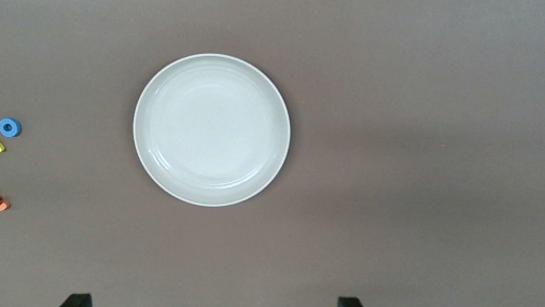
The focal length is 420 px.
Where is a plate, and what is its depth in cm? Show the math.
Pixel: (211, 117)
Endpoints: (134, 130), (290, 130)
Size in the image = 290 - 134 = 156 px
Actual size: about 19.9 cm
Distance = focal length * actual size / size in the image = 420 * 19.9 / 156 = 53.6 cm
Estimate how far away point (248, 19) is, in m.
0.512
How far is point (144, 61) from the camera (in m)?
0.528
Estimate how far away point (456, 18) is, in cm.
50.8
